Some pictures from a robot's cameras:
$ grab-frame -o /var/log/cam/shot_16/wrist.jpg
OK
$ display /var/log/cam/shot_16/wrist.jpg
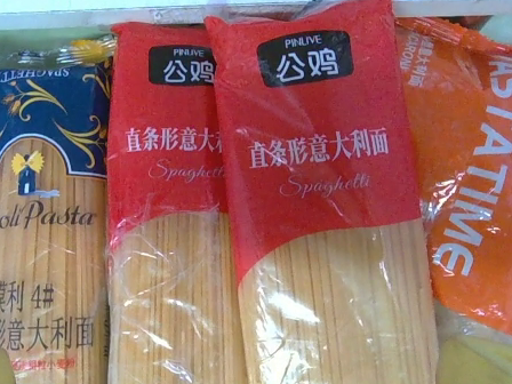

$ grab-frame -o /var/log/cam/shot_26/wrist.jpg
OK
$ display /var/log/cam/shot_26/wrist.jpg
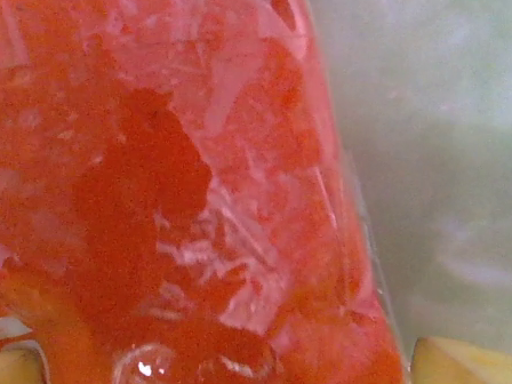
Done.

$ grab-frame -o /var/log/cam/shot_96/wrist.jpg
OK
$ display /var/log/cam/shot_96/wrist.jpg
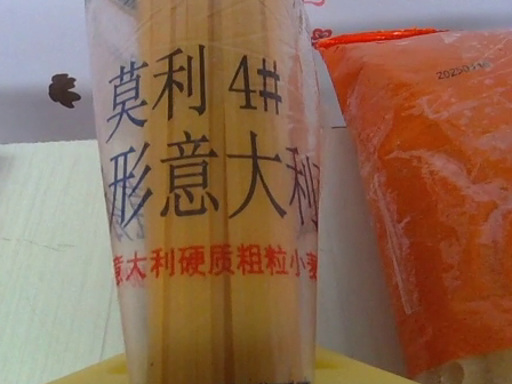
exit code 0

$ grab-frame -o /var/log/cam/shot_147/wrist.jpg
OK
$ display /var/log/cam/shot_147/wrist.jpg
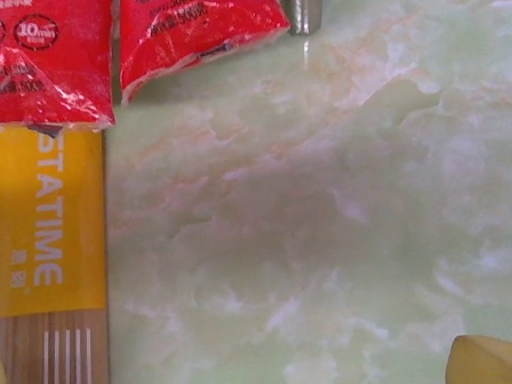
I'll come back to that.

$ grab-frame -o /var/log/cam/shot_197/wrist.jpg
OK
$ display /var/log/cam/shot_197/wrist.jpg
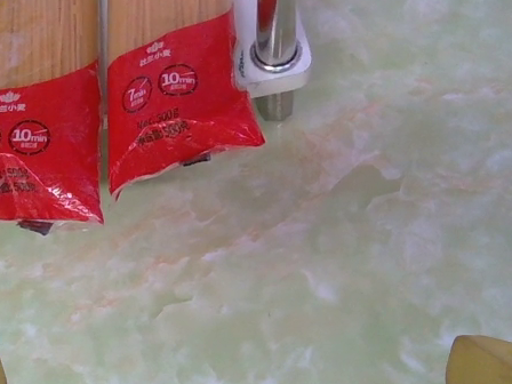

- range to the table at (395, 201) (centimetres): 30.5
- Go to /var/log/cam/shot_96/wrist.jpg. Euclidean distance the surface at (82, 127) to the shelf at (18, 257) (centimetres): 33.5
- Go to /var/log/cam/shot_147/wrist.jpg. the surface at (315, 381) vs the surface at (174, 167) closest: surface at (315, 381)
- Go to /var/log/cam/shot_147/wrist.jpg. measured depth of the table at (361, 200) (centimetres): 26.8
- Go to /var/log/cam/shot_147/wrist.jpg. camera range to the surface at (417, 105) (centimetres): 28.3
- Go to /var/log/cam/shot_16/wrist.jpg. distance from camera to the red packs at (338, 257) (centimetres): 19.5
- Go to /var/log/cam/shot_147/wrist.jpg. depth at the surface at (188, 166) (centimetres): 28.6
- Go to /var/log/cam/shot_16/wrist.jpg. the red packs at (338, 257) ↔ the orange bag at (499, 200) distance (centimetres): 7.6
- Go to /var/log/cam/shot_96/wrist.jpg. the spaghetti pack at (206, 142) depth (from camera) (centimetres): 5.9
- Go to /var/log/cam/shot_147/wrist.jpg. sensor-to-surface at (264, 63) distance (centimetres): 30.4
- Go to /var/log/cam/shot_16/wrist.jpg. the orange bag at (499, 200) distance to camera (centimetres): 20.5
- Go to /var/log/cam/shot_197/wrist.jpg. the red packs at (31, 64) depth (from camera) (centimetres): 24.2
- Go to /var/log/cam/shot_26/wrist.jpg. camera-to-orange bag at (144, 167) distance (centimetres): 6.7
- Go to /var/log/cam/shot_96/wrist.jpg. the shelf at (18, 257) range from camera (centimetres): 16.0
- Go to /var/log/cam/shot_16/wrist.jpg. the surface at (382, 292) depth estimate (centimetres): 19.6
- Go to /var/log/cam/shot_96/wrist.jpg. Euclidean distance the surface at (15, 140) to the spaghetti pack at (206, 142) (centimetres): 49.9
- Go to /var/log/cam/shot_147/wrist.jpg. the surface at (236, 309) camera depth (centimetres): 25.5
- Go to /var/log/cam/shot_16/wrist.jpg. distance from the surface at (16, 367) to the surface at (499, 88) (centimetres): 25.7
